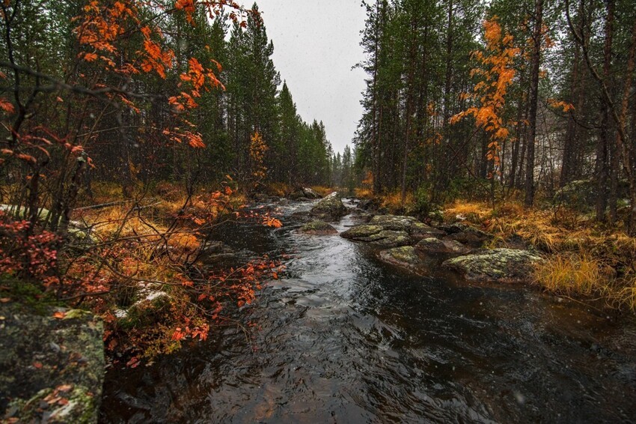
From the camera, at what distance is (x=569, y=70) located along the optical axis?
17312 mm

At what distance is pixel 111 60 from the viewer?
133 inches

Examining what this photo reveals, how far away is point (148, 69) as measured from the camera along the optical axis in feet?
12.7

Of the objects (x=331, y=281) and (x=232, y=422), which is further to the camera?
(x=331, y=281)

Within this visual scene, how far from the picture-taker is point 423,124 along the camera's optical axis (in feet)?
56.0

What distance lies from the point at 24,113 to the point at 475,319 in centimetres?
660

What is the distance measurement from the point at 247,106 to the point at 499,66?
79.6 feet

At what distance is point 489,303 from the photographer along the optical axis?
5.53m

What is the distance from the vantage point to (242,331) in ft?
14.5

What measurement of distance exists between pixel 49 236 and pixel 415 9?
16638 mm

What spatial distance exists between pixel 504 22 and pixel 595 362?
41.5 ft

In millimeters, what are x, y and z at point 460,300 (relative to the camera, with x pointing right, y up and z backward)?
(3086, -1904, -5703)

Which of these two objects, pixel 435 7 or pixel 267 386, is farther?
pixel 435 7

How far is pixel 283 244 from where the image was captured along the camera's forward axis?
10062 mm

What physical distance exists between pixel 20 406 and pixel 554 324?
689 centimetres

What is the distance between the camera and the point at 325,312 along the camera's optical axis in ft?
16.9

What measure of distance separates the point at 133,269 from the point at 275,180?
37274 mm

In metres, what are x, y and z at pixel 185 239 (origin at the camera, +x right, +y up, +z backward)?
(-4.08, -0.84, -8.13)

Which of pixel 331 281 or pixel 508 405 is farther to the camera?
pixel 331 281

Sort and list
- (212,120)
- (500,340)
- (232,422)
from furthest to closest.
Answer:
(212,120) → (500,340) → (232,422)

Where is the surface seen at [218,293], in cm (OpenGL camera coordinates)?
(-188, -153, -497)

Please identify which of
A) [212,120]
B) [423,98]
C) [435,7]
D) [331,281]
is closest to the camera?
[331,281]

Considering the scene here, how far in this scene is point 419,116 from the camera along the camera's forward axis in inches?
677
